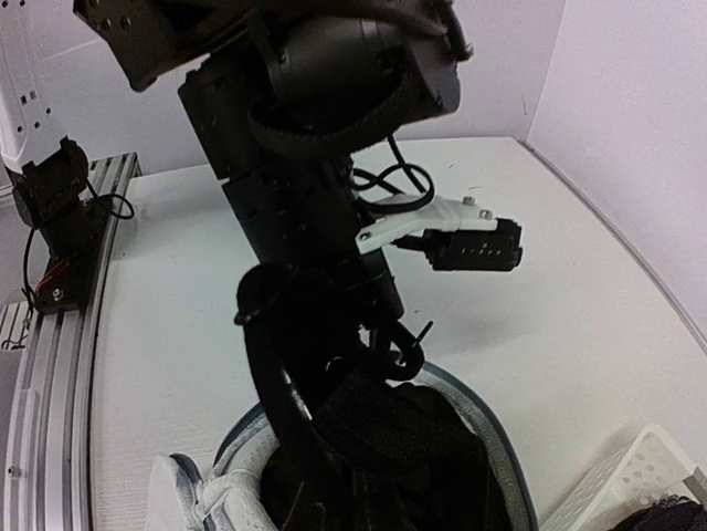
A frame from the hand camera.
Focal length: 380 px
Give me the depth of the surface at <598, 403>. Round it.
30 centimetres

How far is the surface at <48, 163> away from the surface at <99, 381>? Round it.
22 centimetres

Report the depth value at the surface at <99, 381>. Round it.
30 centimetres

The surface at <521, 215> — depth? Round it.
50 centimetres

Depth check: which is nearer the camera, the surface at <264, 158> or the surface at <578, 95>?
The surface at <264, 158>

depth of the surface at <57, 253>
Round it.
36 centimetres

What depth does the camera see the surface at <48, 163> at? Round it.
29 centimetres

